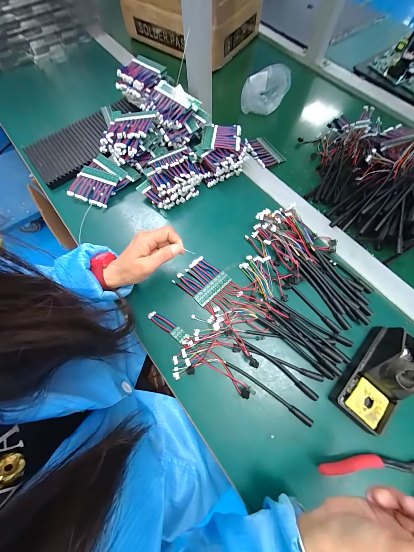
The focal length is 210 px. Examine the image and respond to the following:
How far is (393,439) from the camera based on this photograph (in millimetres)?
317

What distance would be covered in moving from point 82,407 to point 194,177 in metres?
0.432

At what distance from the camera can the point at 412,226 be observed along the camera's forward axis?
1.294 feet

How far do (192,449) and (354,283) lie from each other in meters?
0.432

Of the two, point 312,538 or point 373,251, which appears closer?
point 312,538

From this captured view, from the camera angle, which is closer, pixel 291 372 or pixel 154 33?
pixel 291 372

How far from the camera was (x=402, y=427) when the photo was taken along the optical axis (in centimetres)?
32.5

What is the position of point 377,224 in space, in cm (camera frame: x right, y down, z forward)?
(33.2, -10.1, 40.7)

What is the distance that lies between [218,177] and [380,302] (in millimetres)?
405

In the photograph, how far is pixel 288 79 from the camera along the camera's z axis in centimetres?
54.1

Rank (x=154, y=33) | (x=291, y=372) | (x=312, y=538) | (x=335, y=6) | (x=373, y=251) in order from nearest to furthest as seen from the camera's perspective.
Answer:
1. (x=312, y=538)
2. (x=291, y=372)
3. (x=373, y=251)
4. (x=335, y=6)
5. (x=154, y=33)

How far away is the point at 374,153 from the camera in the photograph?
0.454 meters

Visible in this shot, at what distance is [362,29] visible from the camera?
0.765 meters

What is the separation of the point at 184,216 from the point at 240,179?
16.1 cm

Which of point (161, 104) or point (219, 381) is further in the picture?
point (161, 104)

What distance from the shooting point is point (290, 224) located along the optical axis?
0.427m

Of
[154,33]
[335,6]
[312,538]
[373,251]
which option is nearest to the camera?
[312,538]

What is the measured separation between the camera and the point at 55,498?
0.138 metres

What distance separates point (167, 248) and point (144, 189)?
0.745ft

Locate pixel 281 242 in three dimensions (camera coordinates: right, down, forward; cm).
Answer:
(14.4, -6.4, 40.4)

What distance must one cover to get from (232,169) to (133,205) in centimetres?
24.1

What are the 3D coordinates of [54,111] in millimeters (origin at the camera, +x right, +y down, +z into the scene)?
(-573, -618, 789)

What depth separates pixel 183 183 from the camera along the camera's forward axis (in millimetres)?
443
